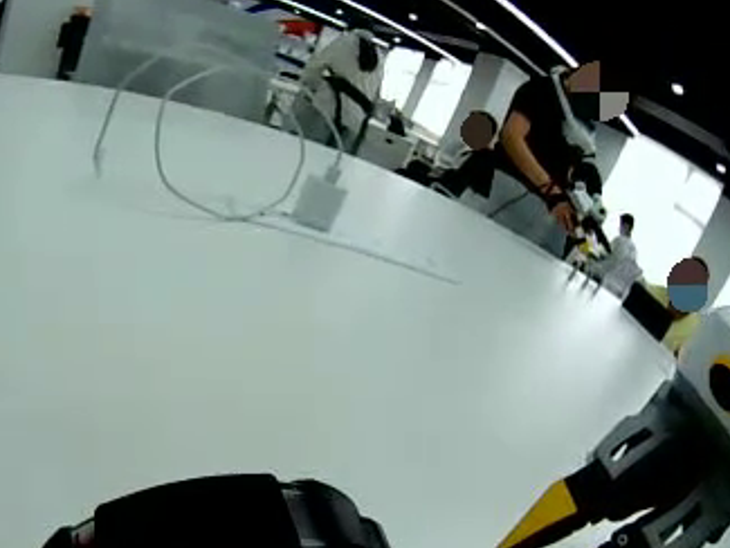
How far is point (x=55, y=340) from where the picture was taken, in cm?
20.3 centimeters.
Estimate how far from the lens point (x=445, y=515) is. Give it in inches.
9.2 inches.
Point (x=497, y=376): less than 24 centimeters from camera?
No
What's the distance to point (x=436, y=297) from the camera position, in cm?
The camera is 53.2 centimeters from point (x=436, y=297).
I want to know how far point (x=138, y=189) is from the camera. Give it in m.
It's 0.420 meters away.
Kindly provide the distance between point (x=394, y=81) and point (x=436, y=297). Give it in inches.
Just about 263.0 inches.
